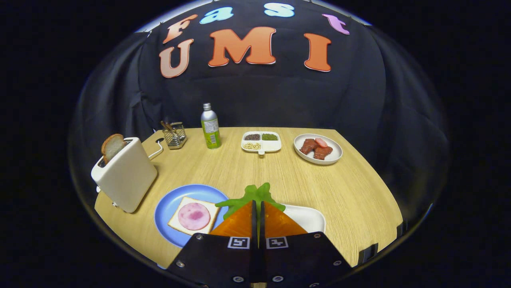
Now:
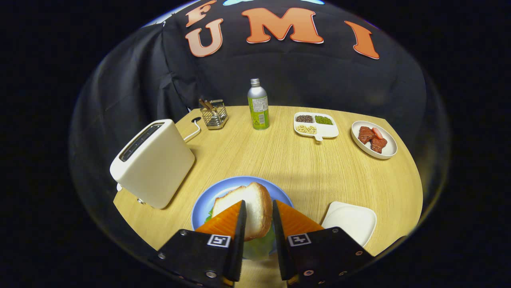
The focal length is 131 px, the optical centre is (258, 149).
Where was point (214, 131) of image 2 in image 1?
[175, 150]
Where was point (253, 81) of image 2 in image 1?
[205, 105]
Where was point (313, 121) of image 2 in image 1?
[259, 138]
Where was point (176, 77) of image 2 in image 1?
[144, 97]
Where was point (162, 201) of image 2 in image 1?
[132, 206]
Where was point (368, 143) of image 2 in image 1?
[311, 152]
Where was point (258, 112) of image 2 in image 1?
[210, 133]
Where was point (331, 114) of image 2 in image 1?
[278, 131]
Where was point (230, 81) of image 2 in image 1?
[190, 104]
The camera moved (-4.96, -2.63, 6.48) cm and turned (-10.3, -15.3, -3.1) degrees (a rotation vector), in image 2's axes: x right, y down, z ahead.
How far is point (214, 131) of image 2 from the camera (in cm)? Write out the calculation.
In image 1: (175, 150)
Lens distortion: too large to triangulate
Estimated depth ≈ 48.6 cm
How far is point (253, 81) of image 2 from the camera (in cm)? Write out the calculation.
In image 1: (205, 105)
Lens distortion: too large to triangulate
Estimated depth ≈ 34.4 cm
